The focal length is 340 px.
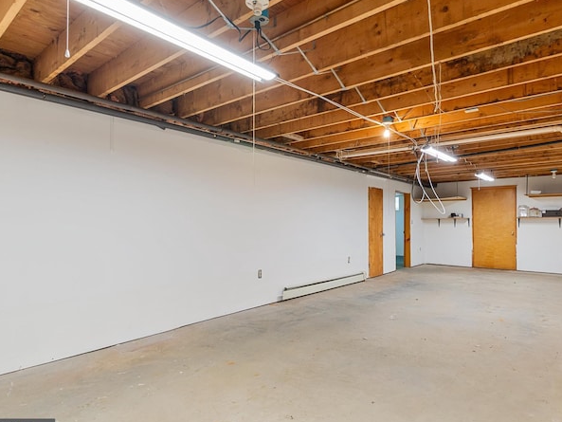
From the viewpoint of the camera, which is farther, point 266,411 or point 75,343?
point 75,343

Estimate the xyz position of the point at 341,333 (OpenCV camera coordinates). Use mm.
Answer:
(660, 1329, 3660)

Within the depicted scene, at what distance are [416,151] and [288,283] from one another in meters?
2.73

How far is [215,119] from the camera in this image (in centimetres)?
409

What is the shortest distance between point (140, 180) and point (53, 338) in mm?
1639

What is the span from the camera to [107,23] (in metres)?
2.05

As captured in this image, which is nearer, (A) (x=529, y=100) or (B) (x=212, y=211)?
(A) (x=529, y=100)

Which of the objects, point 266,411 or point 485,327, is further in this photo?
point 485,327

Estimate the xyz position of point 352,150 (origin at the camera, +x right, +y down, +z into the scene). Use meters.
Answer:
(1.21, -1.03, 5.75)

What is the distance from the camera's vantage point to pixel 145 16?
152 centimetres

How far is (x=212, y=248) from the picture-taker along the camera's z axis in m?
4.26

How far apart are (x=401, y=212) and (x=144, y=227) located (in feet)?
27.6

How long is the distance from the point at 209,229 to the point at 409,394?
9.23ft

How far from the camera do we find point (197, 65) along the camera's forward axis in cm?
284

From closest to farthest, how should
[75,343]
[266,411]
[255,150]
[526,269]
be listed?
[266,411]
[75,343]
[255,150]
[526,269]

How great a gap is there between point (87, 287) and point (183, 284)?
1.04 m

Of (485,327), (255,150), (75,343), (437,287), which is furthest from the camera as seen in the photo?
(437,287)

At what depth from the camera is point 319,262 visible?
5.97 meters

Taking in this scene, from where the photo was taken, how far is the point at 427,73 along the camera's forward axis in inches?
115

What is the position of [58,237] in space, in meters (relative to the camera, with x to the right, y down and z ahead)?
(-1.96, 0.23, 3.00)

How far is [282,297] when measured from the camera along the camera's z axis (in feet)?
16.9

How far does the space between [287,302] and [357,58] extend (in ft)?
12.1

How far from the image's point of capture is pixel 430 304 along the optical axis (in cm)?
488
